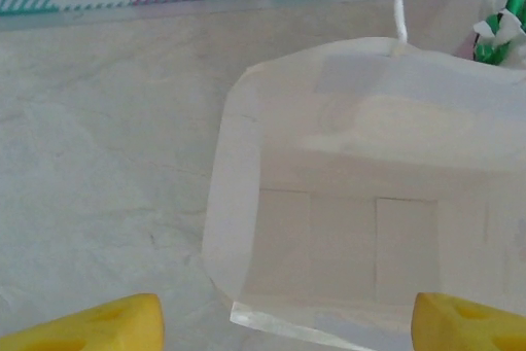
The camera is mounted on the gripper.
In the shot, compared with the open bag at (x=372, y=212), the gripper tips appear lower.
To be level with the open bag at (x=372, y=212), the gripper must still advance 29.9 cm.
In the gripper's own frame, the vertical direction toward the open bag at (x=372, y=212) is down.
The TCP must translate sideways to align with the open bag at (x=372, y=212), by 9.5 cm right.
